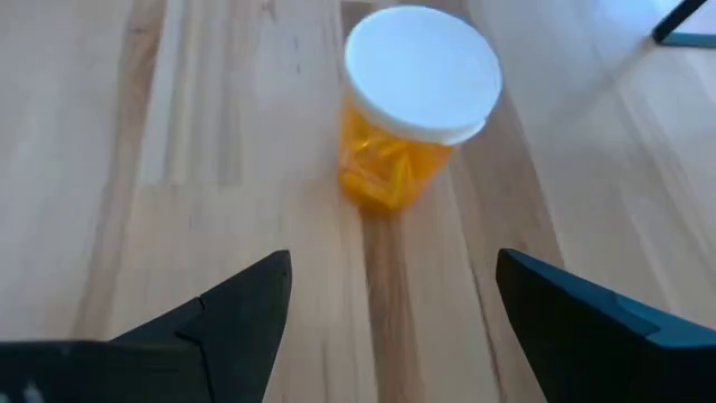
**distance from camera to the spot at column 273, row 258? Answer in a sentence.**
Relative to the camera, the spot at column 273, row 258 sits at a depth of 0.100 meters.

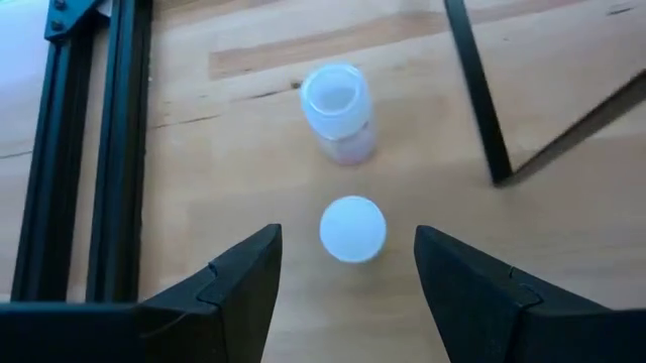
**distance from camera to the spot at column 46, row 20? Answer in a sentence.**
Relative to the camera, the spot at column 46, row 20 sits at a depth of 0.268 meters.

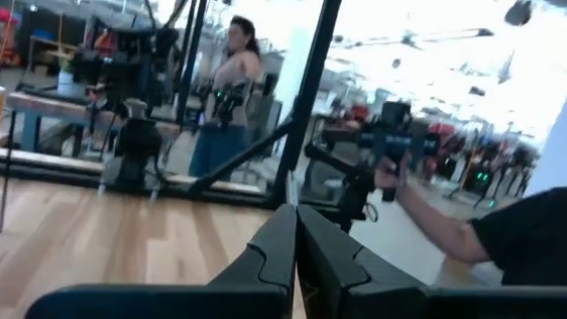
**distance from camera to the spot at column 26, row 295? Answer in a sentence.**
Relative to the camera, the spot at column 26, row 295 sits at a depth of 0.358 meters.

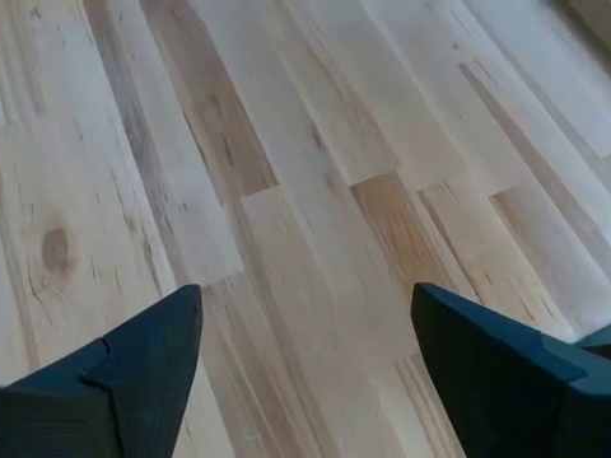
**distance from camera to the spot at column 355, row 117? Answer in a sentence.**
Relative to the camera, the spot at column 355, row 117 sits at a depth of 0.315 meters.

